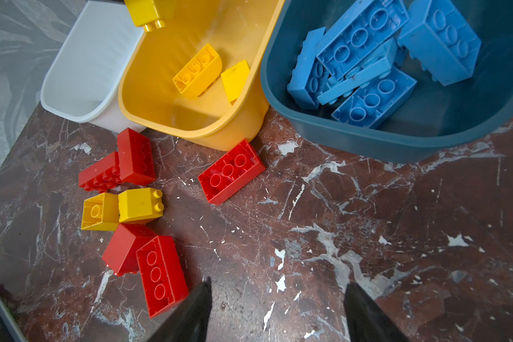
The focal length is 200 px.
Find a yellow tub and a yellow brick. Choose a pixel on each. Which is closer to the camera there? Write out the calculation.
Yellow tub: at (234, 25), depth ≈ 27.7 cm
Yellow brick: at (142, 206), depth ≈ 22.5 cm
Depths: 22.5 < 27.7
Closer to the camera: yellow brick
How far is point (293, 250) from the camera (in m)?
0.184
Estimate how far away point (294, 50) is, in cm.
19.2
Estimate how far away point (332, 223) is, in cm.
17.9
